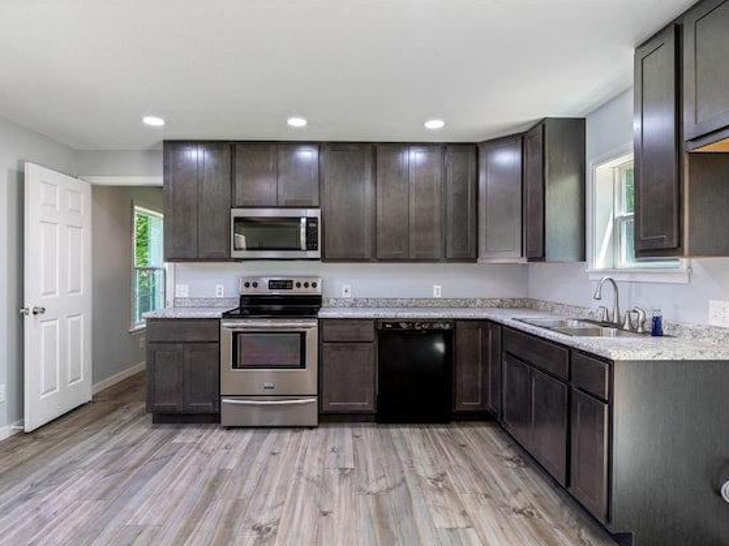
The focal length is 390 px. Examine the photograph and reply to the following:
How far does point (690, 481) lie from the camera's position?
1.79 meters

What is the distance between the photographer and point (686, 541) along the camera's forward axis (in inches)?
70.6

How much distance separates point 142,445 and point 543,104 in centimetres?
379

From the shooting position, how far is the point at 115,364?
4.36m

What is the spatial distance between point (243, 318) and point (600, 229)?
2.79 m

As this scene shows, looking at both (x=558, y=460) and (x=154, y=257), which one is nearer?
(x=558, y=460)

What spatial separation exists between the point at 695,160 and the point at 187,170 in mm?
3489

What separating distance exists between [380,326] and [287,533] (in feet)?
5.49

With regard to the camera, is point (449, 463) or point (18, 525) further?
point (449, 463)

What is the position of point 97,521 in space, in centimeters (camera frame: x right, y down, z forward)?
(-138, 128, 196)

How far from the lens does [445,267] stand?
3.92m

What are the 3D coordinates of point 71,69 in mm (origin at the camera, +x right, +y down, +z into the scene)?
(-1686, -1167, 2186)

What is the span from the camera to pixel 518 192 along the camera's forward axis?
3.33 m

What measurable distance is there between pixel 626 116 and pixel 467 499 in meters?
2.53

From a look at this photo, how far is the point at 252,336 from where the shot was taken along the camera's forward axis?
3.18 metres

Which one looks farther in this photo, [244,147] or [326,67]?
[244,147]

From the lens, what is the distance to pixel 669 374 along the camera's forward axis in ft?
5.88

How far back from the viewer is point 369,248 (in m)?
3.58

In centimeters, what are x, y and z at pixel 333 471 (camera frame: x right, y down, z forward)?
(-21, 128, 251)

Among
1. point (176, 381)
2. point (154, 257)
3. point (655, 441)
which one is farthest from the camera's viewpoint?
point (154, 257)

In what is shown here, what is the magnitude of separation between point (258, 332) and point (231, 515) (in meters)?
1.40

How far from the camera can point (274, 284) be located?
12.2 ft

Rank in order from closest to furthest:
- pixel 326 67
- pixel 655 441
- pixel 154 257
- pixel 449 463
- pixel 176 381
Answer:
pixel 655 441, pixel 326 67, pixel 449 463, pixel 176 381, pixel 154 257
